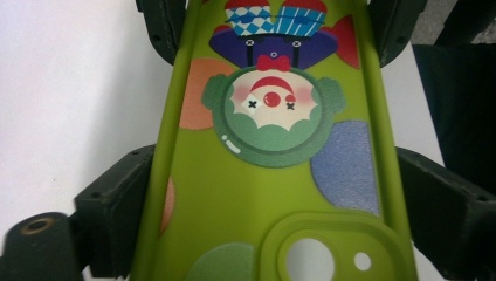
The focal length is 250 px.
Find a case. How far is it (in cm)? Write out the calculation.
Pixel: (257, 187)
Opposite edges: (158, 140), (392, 140)
Size in pixels = 392 - 158 = 234 px
Physical size ≈ 7.0 cm
Depth = focal length × physical size / size in pixels = 250 × 7.0 / 234 = 7.5 cm
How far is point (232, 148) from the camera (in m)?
0.077
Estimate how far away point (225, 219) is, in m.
0.069
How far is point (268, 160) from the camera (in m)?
0.075
